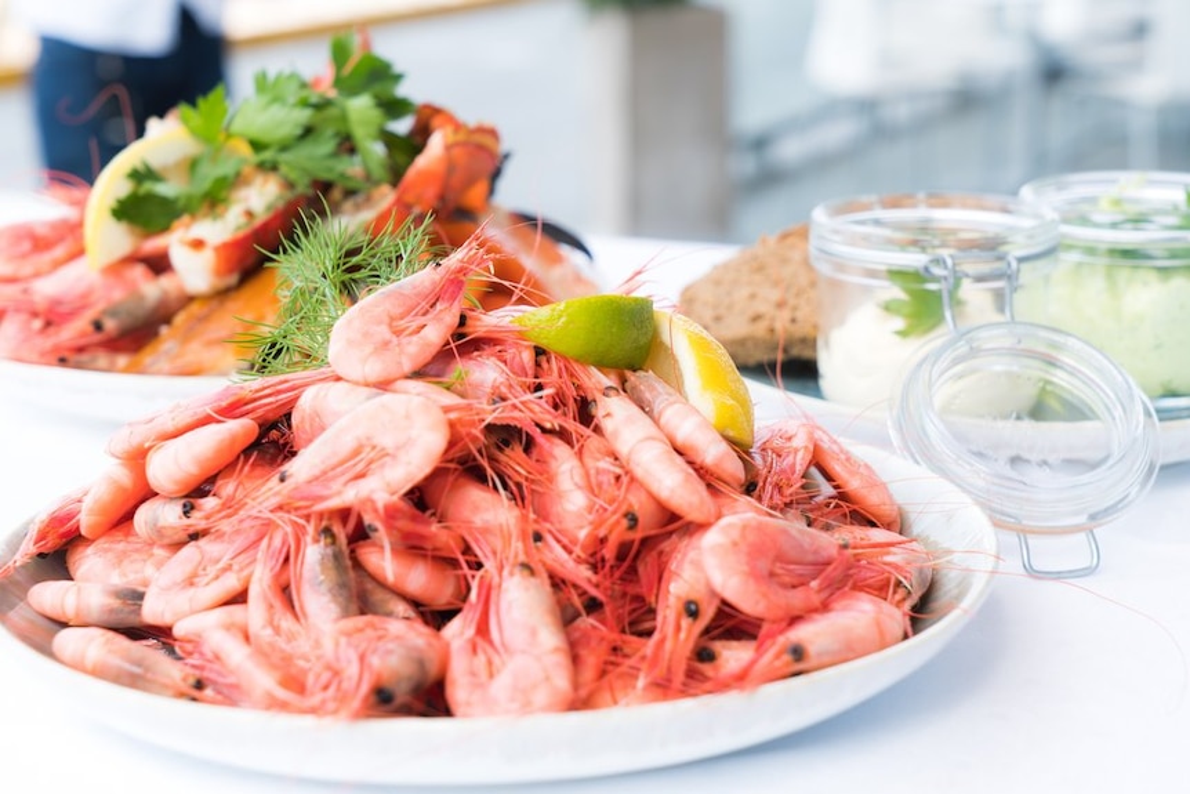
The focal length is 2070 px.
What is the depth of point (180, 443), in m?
0.64
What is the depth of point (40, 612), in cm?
63.6
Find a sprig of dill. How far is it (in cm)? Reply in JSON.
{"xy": [329, 285], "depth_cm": 70.7}
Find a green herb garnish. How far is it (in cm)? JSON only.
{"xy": [286, 138], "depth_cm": 92.3}
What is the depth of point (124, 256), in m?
0.93
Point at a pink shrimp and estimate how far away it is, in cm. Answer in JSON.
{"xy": [216, 409], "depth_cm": 64.5}
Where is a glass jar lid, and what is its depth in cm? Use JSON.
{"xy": [1030, 427], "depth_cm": 76.3}
